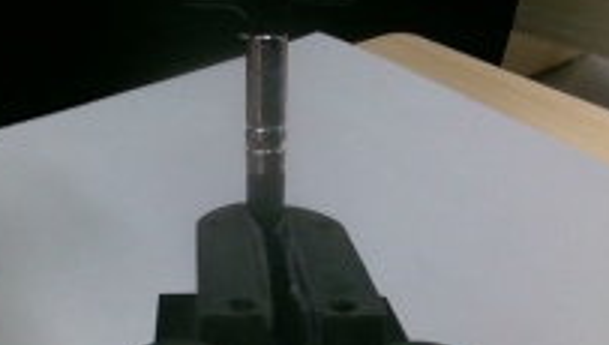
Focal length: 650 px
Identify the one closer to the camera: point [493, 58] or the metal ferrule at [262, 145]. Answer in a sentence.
That would be the metal ferrule at [262, 145].
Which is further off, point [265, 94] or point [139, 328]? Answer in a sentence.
Point [139, 328] is the farther one.
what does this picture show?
a dark two-jawed gripper with a slim, shiny metal cylinder standing in line with its jaws, over a pale flat surface.
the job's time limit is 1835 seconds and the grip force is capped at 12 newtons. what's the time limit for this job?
1835 seconds
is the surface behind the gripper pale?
yes, it's pale
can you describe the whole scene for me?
a black gripper reaches in from the bottom of the view, with a narrow silvery cylinder with ring-like grooves at its tips. behind it is a plain pale sheet or tabletop, with a light wood-coloured edge on the right. the background at the top is mostly very dark.
